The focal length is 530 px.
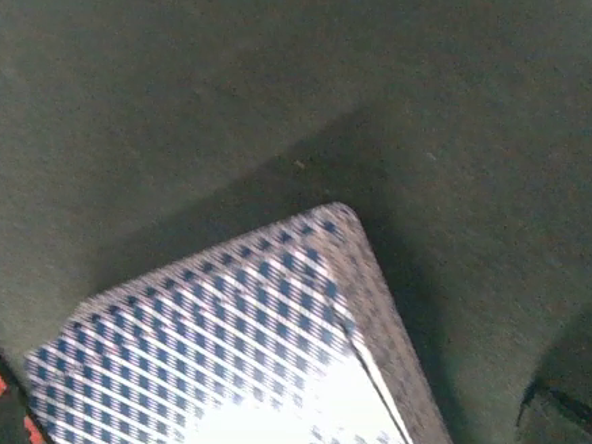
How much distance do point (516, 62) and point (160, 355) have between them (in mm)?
71

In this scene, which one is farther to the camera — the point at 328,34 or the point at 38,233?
the point at 38,233

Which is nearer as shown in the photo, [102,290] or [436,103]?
[436,103]

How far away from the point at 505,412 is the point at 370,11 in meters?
0.074

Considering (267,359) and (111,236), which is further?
(111,236)

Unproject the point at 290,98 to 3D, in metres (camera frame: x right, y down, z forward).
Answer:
(-0.001, -0.021, 0.089)

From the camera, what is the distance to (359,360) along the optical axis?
78mm

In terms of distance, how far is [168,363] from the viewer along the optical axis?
84 mm

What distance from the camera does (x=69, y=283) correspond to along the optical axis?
10.7 cm

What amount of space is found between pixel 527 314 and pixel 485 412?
0.82 inches

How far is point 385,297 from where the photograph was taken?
0.302ft

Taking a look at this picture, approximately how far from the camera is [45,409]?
0.091m

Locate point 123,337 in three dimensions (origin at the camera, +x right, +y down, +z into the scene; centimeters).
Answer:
(-2.8, 1.9, 8.5)

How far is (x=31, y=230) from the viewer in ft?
0.345

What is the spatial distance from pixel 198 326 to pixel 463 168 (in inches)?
1.94

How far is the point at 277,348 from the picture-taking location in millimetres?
80

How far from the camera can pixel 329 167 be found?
0.091m

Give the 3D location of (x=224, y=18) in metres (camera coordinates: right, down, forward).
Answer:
(-0.012, -0.033, 0.087)

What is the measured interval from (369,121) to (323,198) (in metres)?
0.015

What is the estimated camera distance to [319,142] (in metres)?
0.090

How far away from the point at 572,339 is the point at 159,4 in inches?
3.54
